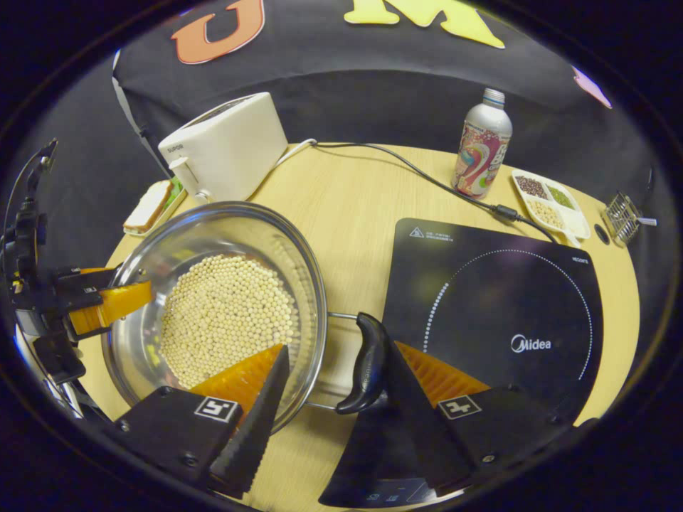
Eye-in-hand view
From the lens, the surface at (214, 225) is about 21.5 cm away.
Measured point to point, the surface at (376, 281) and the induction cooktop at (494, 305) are 12.9 cm apart.
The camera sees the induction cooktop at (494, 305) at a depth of 16.3 cm.
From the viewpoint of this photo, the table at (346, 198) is 33.7 cm away.
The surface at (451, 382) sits 8.4 cm from the camera.
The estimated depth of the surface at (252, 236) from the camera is 21.5 cm.
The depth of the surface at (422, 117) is 42.5 cm.
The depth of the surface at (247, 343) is 19.2 cm.
